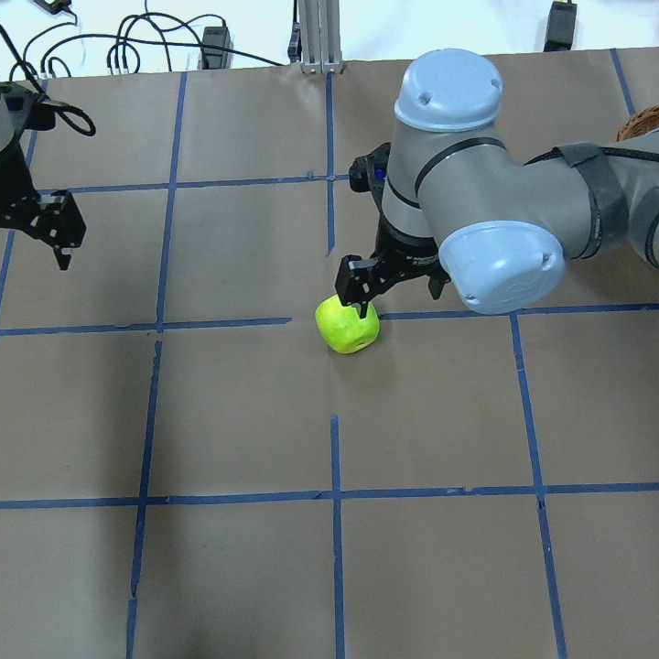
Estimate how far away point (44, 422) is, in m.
0.842
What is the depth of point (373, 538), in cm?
76.1
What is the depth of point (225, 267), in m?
0.925
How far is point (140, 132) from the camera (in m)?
1.043
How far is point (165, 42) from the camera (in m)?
1.201
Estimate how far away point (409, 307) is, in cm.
88.3
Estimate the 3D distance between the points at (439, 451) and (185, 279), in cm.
42.8
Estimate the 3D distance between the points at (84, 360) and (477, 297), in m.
0.612
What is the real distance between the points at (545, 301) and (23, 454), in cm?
72.3
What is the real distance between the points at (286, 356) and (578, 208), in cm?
49.5
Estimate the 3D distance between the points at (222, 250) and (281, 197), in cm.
12.4
